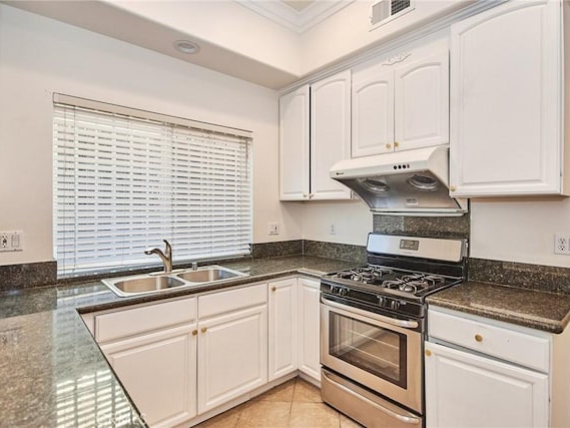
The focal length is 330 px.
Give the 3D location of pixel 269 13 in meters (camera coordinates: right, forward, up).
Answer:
(-0.12, 2.58, 1.58)

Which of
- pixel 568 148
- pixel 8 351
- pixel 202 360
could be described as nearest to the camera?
pixel 8 351

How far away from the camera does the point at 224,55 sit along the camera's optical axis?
244 centimetres

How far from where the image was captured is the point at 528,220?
1.85 meters

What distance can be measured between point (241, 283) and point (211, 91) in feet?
5.20

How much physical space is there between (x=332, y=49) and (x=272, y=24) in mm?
527

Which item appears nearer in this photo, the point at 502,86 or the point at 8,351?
the point at 8,351

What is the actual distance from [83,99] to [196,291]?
141 cm

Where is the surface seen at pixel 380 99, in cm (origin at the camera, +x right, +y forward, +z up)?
(67, 227, 80)

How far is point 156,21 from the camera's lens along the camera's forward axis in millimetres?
2021

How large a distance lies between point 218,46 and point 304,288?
72.5 inches

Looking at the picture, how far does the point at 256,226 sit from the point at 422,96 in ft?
5.59

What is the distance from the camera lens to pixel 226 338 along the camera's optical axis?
2154 mm

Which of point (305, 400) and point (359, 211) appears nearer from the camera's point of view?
point (305, 400)

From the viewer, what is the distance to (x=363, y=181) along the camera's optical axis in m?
2.33

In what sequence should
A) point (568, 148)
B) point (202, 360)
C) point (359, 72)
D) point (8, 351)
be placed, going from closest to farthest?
point (8, 351)
point (568, 148)
point (202, 360)
point (359, 72)

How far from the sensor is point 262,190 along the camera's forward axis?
305 centimetres

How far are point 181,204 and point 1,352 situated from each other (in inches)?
62.6

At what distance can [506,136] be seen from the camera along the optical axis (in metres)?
1.67

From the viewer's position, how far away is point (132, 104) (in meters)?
2.31

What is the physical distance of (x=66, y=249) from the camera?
208 cm

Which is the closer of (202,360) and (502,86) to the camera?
(502,86)

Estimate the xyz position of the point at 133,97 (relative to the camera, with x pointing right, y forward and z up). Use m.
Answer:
(-1.06, 2.32, 0.81)
